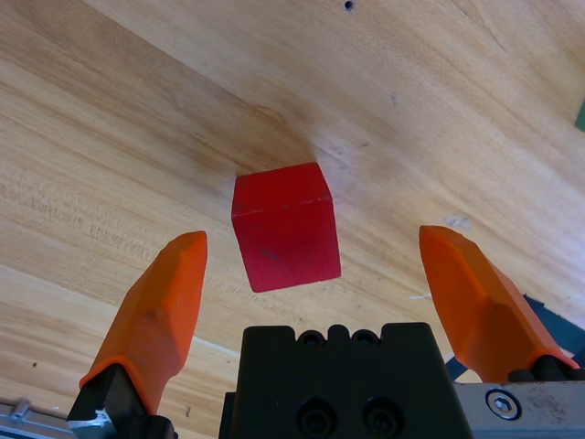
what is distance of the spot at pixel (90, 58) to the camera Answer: 144 millimeters
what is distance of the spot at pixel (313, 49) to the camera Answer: 149 millimeters
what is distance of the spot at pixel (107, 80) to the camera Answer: 148 millimeters
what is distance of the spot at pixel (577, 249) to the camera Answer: 210 millimeters
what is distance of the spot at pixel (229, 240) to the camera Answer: 190 millimeters
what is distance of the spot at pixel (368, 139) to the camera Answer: 169 millimeters
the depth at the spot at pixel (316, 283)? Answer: 209 millimeters
